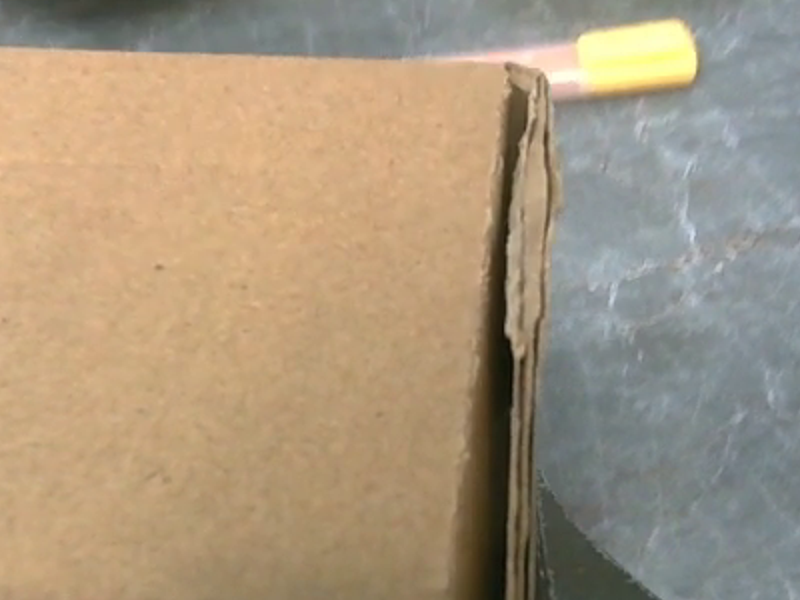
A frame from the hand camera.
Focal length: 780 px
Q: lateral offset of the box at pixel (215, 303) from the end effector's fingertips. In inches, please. Left: 1.2 inches
